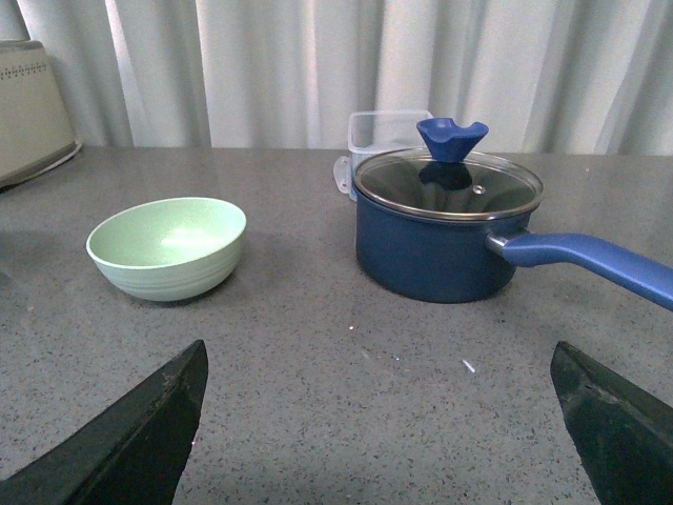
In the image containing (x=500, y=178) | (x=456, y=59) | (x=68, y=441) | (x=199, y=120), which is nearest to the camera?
(x=68, y=441)

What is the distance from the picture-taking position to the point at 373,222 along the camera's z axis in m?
0.36

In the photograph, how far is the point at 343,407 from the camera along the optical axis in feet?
0.90

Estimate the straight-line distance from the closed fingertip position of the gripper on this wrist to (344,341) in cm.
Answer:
23.1

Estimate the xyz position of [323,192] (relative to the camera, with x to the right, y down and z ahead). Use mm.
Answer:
(-19, -92, 587)

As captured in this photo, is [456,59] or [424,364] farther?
[456,59]

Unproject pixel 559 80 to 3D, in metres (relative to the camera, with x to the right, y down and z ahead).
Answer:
(0.382, -0.304, 0.712)

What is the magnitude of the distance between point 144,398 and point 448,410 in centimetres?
23.4

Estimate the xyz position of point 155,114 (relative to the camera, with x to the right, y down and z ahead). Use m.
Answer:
(-0.324, -0.256, 0.742)

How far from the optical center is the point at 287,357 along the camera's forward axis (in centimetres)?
31.2

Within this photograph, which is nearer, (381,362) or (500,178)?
(381,362)

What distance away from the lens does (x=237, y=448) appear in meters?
0.25

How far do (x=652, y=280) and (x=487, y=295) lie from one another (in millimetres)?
143

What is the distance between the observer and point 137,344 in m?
0.32

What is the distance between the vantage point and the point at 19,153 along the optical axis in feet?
2.05

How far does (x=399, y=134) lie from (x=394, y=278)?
42.7 centimetres

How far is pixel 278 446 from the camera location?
250 millimetres

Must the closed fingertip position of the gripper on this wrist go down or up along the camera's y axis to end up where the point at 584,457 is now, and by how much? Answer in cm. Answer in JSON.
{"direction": "down", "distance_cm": 2.0}

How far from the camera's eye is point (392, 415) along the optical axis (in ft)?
0.88

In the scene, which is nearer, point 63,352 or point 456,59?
point 63,352

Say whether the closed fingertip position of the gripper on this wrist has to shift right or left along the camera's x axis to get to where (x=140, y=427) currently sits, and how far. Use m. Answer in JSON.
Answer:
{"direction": "left", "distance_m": 0.041}

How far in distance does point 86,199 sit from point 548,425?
0.60 m

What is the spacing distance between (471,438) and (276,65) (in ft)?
2.17

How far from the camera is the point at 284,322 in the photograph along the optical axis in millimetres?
347

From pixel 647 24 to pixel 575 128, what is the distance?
0.17 metres

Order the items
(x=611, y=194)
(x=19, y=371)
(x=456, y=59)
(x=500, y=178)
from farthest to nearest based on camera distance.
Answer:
(x=456, y=59)
(x=611, y=194)
(x=500, y=178)
(x=19, y=371)

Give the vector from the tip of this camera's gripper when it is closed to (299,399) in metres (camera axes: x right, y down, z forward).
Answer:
(-0.033, 0.072, 0.179)
